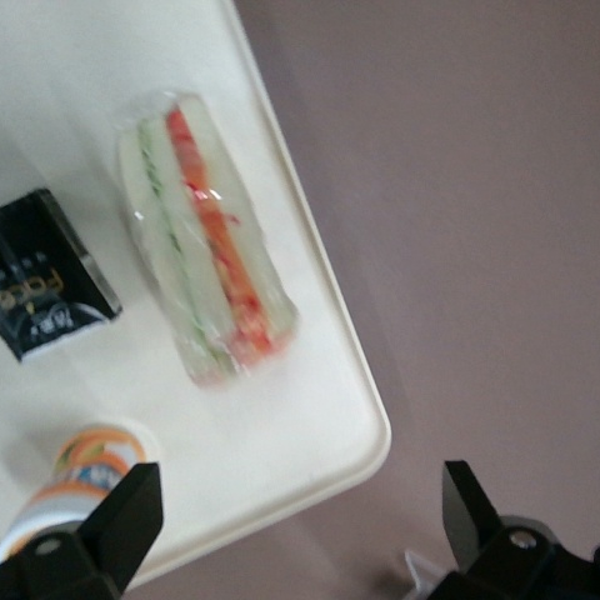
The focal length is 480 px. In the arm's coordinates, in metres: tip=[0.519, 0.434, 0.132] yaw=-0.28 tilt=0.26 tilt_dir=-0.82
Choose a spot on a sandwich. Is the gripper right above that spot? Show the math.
Sandwich: pixel (204, 244)
Going straight down, the gripper lands at: (267, 327)
Offset right in the picture ≈ -0.031 m
Offset up in the picture ≈ 0.060 m
Picture right, in the arm's axes = (cos(yaw), sin(yaw)) = (cos(-0.28), sin(-0.28)) = (0.961, -0.276)
Picture up, in the arm's axes = (-sin(yaw), cos(yaw)) = (0.276, 0.961)
Move = offset right × picture right + offset up × picture up = -0.031 × (0.961, -0.276) + 0.060 × (0.276, 0.961) = (-0.013, 0.066) m
Target = tip + move = (0.519, 0.434) + (-0.013, 0.066) = (0.506, 0.500) m
Distance to move = √((-0.013)² + 0.066²) = 0.067 m
Lined up (within 0.02 m)? 0.067 ≥ 0.02, so no
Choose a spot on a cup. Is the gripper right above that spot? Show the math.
Cup: pixel (78, 481)
Going straight down, the gripper lands at: (267, 327)
Offset right in the picture ≈ -0.100 m
Offset up in the picture ≈ -0.053 m
Picture right, in the arm's axes = (cos(yaw), sin(yaw)) = (cos(-0.28), sin(-0.28)) = (0.961, -0.276)
Picture up, in the arm's axes = (-sin(yaw), cos(yaw)) = (0.276, 0.961)
Move = offset right × picture right + offset up × picture up = -0.100 × (0.961, -0.276) + (-0.053) × (0.276, 0.961) = (-0.111, -0.023) m
Target = tip + move = (0.519, 0.434) + (-0.111, -0.023) = (0.408, 0.411) m
Distance to move = √((-0.111)² + (-0.023)²) = 0.113 m
Lined up (within 0.02 m)? 0.113 ≥ 0.02, so no
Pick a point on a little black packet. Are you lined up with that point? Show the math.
Little black packet: pixel (29, 273)
Going straight down, the gripper lands at: (267, 327)
Offset right in the picture ≈ -0.115 m
Offset up in the picture ≈ 0.047 m
Picture right, in the arm's axes = (cos(yaw), sin(yaw)) = (cos(-0.28), sin(-0.28)) = (0.961, -0.276)
Picture up, in the arm's axes = (-sin(yaw), cos(yaw)) = (0.276, 0.961)
Move = offset right × picture right + offset up × picture up = -0.115 × (0.961, -0.276) + 0.047 × (0.276, 0.961) = (-0.098, 0.077) m
Target = tip + move = (0.519, 0.434) + (-0.098, 0.077) = (0.421, 0.511) m
Distance to move = √((-0.098)² + 0.077²) = 0.125 m
Lined up (within 0.02 m)? 0.125 ≥ 0.02, so no
